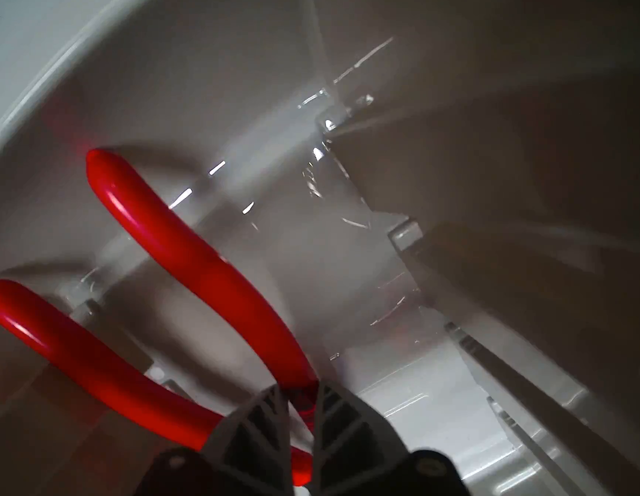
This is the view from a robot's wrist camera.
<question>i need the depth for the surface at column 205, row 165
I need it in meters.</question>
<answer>roughly 0.120 meters</answer>
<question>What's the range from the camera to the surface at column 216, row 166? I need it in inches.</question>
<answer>roughly 4.8 inches</answer>
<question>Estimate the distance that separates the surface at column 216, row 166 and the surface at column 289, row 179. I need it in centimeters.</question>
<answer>roughly 2.5 centimeters</answer>
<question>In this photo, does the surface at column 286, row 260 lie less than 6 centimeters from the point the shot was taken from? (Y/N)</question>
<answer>N</answer>
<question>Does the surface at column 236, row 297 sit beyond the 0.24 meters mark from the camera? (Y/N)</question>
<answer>N</answer>
